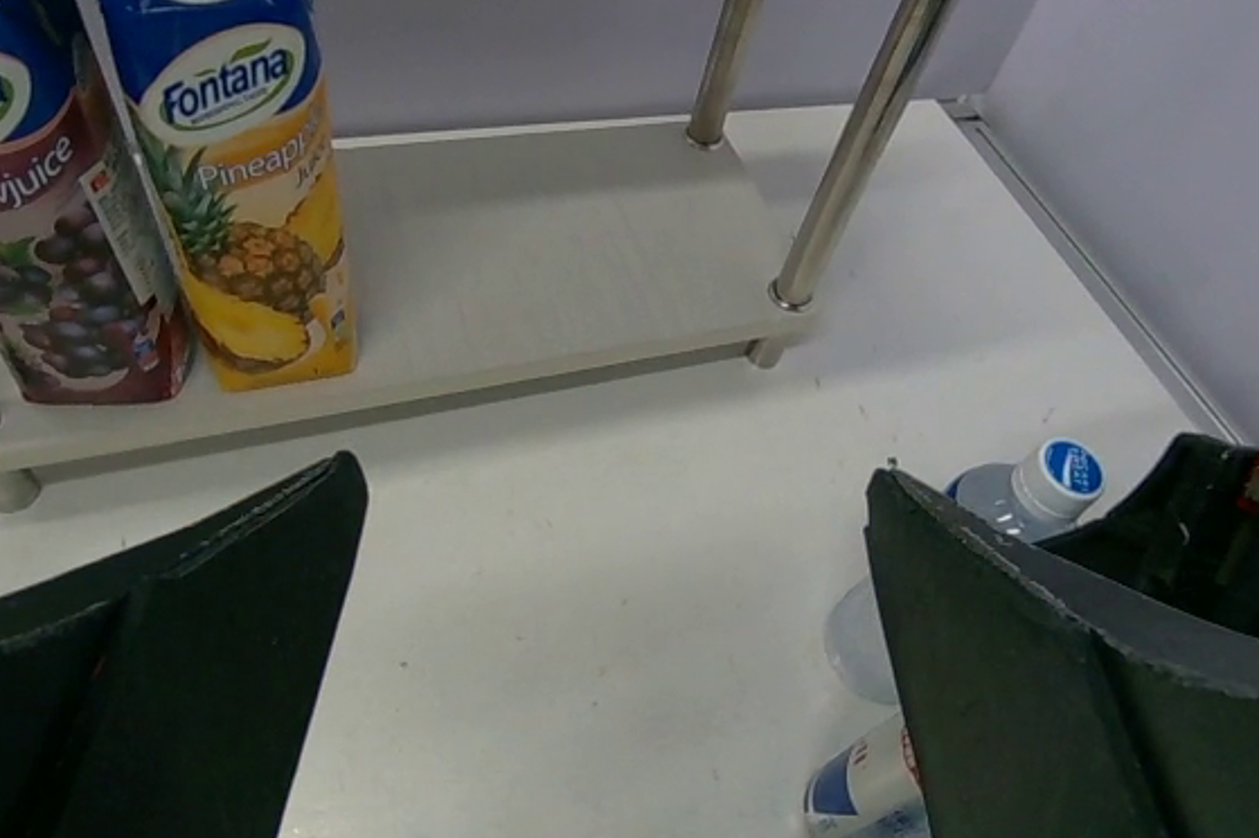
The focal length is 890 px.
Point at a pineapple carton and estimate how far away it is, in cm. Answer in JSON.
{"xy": [235, 149], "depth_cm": 33.9}
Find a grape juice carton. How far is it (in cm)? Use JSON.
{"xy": [21, 194], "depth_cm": 32.0}
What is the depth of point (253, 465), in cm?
50.6
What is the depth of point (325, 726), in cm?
43.2
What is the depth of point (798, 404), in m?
0.61
